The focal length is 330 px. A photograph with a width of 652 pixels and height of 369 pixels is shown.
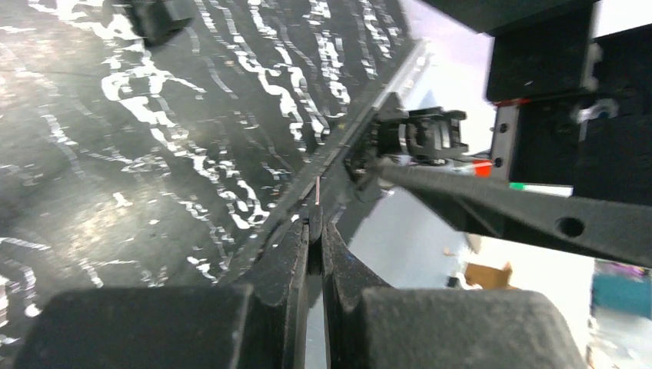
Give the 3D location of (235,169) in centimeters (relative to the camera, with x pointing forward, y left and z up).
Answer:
(37.7, 9.5, 2.1)

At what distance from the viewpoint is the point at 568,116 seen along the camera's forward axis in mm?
151

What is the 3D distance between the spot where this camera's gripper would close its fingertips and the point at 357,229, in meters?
0.409

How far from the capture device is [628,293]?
1.876m

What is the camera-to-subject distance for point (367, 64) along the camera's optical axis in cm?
56.2

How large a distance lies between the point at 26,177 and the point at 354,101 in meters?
0.425

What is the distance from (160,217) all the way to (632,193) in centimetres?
33.5

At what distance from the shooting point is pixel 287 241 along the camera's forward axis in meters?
0.114

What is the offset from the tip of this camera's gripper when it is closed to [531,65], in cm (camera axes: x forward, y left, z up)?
(0.9, -10.4, 7.6)

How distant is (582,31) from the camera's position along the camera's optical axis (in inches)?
5.56

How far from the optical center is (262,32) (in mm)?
398

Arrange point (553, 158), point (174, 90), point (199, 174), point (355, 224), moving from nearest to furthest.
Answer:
1. point (553, 158)
2. point (174, 90)
3. point (199, 174)
4. point (355, 224)

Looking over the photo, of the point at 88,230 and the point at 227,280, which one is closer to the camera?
the point at 88,230

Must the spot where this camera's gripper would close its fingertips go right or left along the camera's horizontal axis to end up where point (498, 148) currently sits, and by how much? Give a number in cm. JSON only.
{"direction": "right", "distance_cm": 9.3}

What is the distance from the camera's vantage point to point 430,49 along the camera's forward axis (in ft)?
2.357

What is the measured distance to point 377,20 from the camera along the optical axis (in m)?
0.576

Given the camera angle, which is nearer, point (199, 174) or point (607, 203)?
point (607, 203)

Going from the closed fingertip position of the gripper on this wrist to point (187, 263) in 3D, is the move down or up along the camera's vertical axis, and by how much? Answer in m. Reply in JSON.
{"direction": "down", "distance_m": 0.060}

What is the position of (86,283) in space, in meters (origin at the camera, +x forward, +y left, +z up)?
(0.274, 0.195, -0.080)

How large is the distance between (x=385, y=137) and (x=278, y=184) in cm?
21.6

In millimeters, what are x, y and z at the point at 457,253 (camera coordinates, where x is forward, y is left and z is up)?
(888, -370, -176)

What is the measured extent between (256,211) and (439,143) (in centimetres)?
27.0

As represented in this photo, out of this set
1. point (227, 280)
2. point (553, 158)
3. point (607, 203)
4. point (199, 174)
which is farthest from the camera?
point (227, 280)

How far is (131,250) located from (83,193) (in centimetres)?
6.5

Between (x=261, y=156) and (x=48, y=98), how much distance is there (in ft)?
0.679

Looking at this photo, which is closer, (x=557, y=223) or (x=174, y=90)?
(x=557, y=223)

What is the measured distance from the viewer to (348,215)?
0.529 metres
